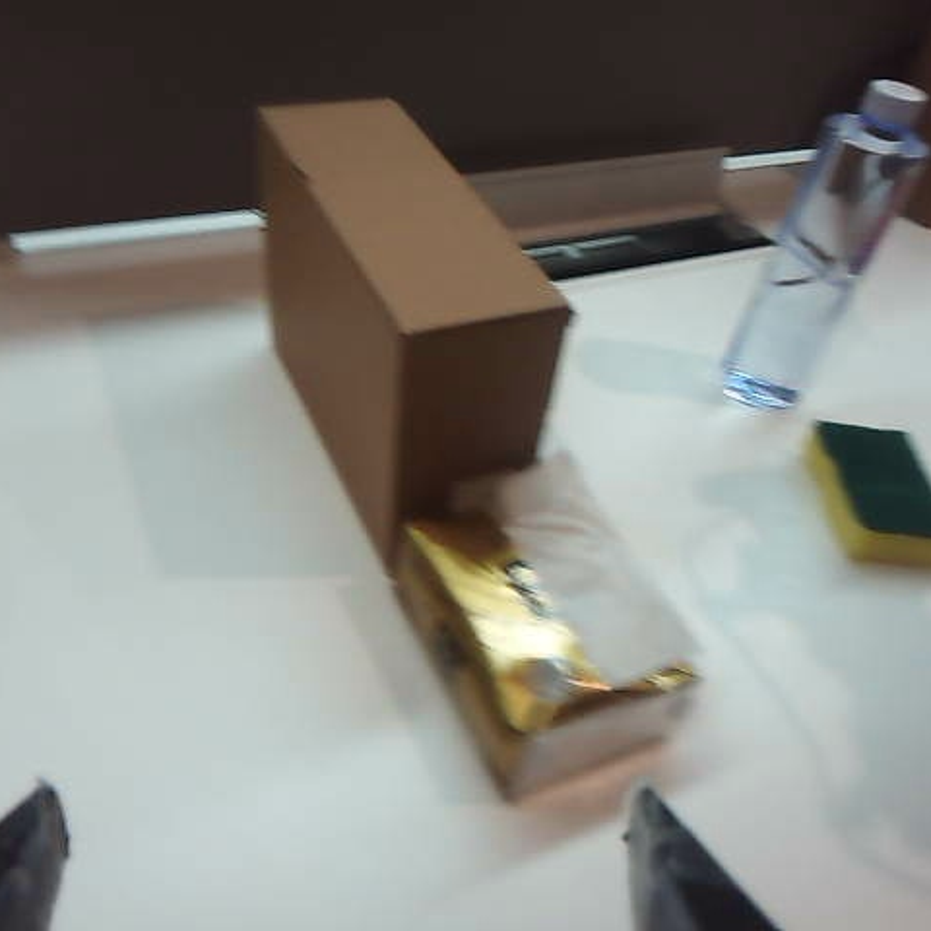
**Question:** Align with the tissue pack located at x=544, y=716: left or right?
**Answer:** right

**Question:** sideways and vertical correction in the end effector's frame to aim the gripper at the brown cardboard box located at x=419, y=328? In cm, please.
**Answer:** right: 0.2, down: 5.8

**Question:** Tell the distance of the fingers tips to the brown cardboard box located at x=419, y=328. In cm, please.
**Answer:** 31.8

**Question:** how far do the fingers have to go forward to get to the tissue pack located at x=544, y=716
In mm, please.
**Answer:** 227

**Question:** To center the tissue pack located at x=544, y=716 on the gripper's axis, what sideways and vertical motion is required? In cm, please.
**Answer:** right: 5.8, down: 20.9

